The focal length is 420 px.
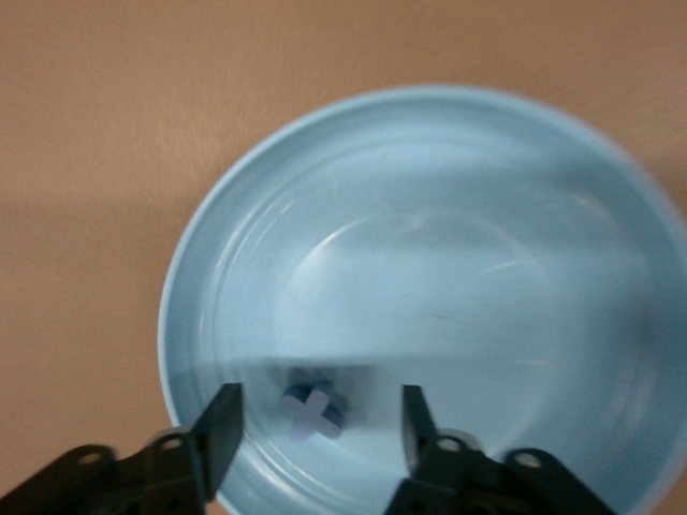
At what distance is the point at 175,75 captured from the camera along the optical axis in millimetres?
165

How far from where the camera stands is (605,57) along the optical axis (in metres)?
0.150

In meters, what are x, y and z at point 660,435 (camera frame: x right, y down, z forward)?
(0.116, 0.064, 0.152)

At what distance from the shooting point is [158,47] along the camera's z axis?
16.3 centimetres

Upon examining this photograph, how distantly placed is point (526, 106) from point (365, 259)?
0.079 meters

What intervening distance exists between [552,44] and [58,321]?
0.238 meters

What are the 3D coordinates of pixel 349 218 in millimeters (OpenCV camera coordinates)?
(1, -17, 166)

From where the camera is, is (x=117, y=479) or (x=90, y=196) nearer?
(x=117, y=479)

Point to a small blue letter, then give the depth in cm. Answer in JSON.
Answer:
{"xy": [312, 406], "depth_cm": 17.5}

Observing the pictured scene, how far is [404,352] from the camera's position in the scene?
17.5cm

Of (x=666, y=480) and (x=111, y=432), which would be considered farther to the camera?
(x=111, y=432)

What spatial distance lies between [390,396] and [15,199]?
0.607 feet

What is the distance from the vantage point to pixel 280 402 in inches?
7.20

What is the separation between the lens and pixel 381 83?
159mm

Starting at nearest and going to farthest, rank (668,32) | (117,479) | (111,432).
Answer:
(117,479)
(668,32)
(111,432)

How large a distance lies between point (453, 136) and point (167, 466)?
135mm

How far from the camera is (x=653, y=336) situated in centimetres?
15.3

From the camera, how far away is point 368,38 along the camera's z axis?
15.6 centimetres
